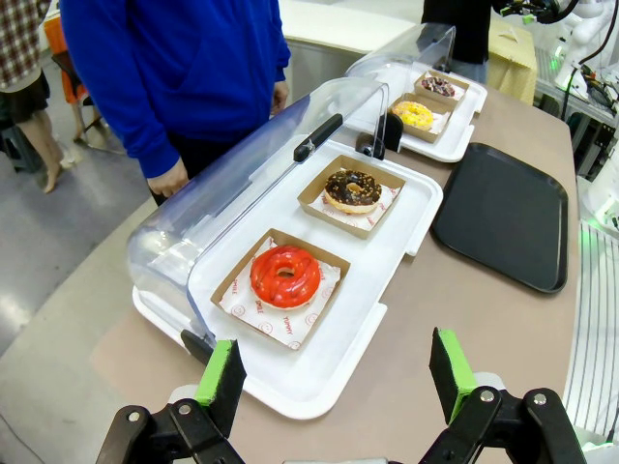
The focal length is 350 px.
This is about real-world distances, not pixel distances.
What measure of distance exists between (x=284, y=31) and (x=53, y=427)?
1923mm

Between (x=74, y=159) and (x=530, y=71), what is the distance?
9.684 feet

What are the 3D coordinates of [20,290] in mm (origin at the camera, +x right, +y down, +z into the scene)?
(-1645, 303, 1498)

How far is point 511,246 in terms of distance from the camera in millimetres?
536

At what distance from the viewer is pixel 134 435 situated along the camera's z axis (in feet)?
0.260

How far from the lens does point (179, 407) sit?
0.092 meters

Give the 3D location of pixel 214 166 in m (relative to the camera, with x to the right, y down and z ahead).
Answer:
(-0.105, -0.078, 0.374)

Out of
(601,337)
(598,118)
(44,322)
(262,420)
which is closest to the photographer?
(262,420)

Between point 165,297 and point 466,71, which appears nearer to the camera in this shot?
point 165,297

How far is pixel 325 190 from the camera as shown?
56.1 cm

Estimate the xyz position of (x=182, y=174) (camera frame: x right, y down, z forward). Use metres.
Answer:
(-0.271, -0.134, 0.707)

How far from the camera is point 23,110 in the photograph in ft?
5.059

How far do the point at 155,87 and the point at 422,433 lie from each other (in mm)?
698

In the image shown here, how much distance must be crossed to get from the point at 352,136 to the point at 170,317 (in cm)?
49.3

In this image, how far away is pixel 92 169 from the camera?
2.130 meters

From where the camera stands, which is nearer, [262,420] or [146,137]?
[262,420]

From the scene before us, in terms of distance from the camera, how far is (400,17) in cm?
156.9

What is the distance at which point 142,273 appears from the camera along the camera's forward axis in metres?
0.337

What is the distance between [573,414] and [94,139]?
3108mm

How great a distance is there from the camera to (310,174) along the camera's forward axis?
24.60 inches

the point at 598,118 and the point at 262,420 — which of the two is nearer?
the point at 262,420

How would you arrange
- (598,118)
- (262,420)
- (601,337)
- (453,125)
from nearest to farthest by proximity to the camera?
(262,420), (601,337), (453,125), (598,118)

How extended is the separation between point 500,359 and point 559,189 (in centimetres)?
45.9
